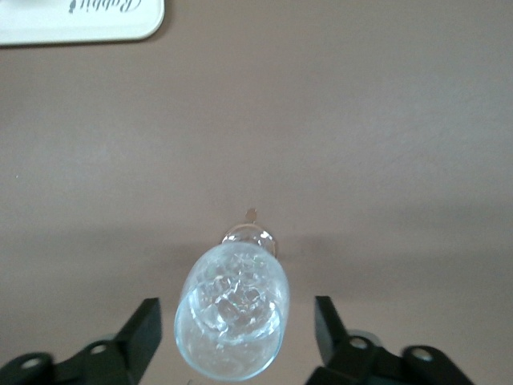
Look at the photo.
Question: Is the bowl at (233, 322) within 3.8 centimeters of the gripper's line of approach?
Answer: yes

